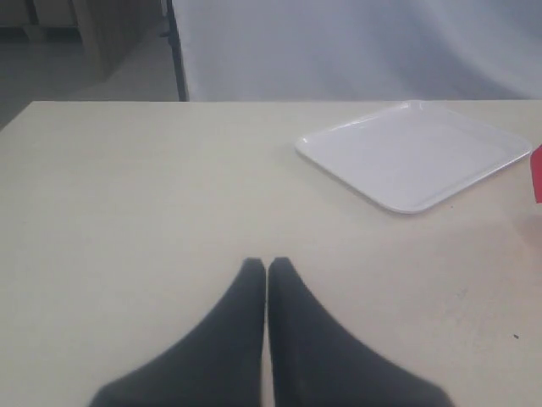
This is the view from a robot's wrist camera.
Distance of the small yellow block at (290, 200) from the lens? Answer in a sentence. I can't find the small yellow block in this picture.
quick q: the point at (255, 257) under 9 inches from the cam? nope
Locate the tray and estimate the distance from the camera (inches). (414, 153), 20.8 inches
